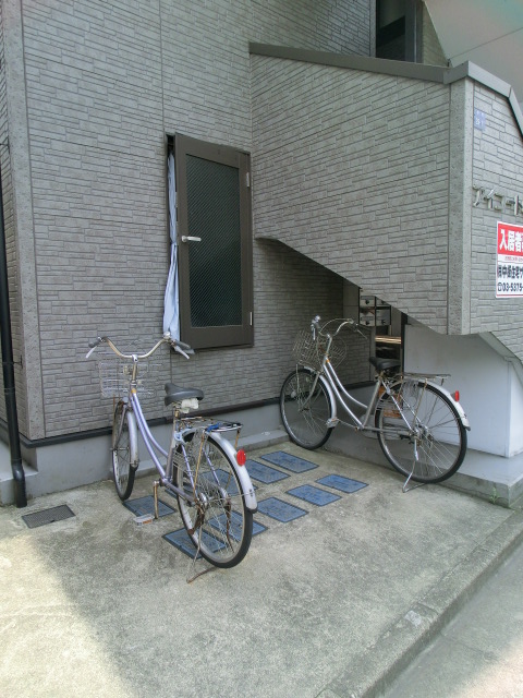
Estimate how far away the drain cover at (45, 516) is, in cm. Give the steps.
Opposite edges: (24, 522), (71, 510)
Real size ≈ 36.5 cm
Size in pixels = sqrt((71 - 24)^2 + (522 - 510)^2) = 49 px
Focal length ≈ 490 px
Depth = focal length * real size / size in pixels = 490 * 36.5 / 49 = 365.0 cm
